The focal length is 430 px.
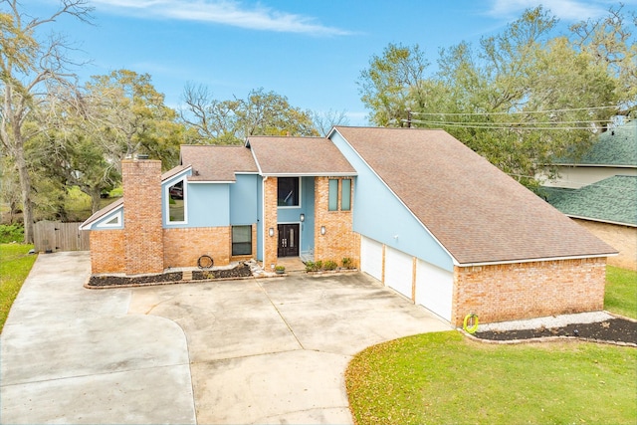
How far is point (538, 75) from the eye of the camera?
27.5m

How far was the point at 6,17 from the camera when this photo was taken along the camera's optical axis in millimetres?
15828

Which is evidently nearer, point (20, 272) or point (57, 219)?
point (20, 272)

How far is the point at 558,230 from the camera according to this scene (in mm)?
15188

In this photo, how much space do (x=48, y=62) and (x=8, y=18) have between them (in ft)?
7.75

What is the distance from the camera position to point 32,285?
53.8 ft

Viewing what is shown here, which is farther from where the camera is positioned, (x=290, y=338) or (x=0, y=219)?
(x=0, y=219)

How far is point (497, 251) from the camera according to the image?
43.2ft

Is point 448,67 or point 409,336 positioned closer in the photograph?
point 409,336

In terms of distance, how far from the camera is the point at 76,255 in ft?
70.4

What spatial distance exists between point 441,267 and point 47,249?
763 inches

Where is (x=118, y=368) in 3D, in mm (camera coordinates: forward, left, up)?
(10117, 4652, -3643)

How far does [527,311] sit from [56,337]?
1386 cm

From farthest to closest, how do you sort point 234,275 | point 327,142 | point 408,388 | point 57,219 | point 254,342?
point 57,219 > point 327,142 > point 234,275 > point 254,342 > point 408,388

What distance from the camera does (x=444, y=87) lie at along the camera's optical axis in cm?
2939

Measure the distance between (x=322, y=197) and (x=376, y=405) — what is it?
37.5 ft

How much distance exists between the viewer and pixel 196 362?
34.6 ft

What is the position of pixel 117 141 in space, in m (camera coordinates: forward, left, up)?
(29.80, 13.77, 4.85)

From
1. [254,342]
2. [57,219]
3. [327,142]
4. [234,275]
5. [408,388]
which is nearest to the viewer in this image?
[408,388]

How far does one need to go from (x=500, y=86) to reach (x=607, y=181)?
8696 millimetres

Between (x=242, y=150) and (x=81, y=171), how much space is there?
15008 mm

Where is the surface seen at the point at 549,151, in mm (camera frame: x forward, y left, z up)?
(27016, -14406, 3780)

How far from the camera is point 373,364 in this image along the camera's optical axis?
1052 cm
